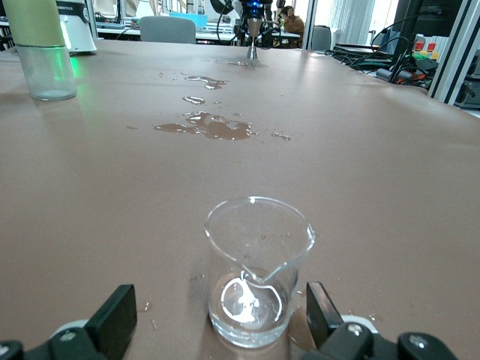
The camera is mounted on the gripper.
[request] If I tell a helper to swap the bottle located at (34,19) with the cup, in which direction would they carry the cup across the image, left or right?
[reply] left
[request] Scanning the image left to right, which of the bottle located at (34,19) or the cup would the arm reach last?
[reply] the cup
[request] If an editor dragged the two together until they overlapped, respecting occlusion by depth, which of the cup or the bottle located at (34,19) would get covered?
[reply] the bottle
